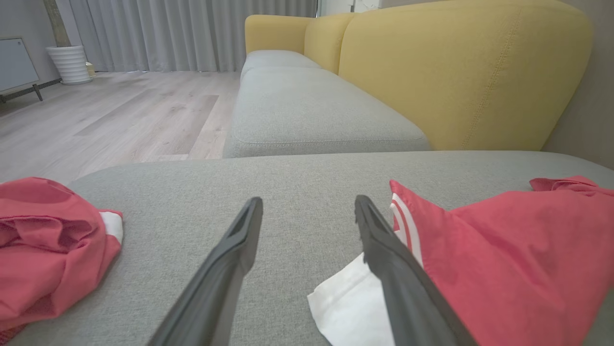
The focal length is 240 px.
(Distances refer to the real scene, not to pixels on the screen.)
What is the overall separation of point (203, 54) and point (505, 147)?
3686 millimetres

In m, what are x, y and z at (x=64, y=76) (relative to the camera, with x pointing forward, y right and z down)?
(2.375, -2.624, -1.156)

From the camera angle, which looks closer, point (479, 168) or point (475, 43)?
point (479, 168)

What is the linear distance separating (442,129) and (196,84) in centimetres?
264.1

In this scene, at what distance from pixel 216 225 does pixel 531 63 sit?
28.74 inches

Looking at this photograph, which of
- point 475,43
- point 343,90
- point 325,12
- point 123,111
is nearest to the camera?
point 475,43

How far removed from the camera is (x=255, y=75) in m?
1.153

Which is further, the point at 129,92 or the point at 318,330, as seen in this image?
the point at 129,92

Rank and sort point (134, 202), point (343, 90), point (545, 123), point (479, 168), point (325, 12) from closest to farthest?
point (134, 202)
point (479, 168)
point (545, 123)
point (343, 90)
point (325, 12)

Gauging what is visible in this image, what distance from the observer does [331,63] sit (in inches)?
63.25

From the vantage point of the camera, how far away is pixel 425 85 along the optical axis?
2.364ft

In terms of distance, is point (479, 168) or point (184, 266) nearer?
point (184, 266)

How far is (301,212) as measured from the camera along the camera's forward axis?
27.4 centimetres

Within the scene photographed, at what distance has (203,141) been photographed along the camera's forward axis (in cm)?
134.7

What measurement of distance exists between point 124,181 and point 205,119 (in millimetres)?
1445

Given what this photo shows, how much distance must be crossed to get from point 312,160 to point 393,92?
0.660 metres

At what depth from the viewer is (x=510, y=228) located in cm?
19.8

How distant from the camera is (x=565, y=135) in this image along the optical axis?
614mm

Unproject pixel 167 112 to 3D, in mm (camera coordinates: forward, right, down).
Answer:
(1745, -1056, -537)

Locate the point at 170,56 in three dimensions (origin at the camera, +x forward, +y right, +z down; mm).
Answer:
(3155, -1881, -1748)

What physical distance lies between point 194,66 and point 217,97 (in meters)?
1.619

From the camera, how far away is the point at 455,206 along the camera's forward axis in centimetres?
29.1

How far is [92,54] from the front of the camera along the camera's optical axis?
295.3 centimetres
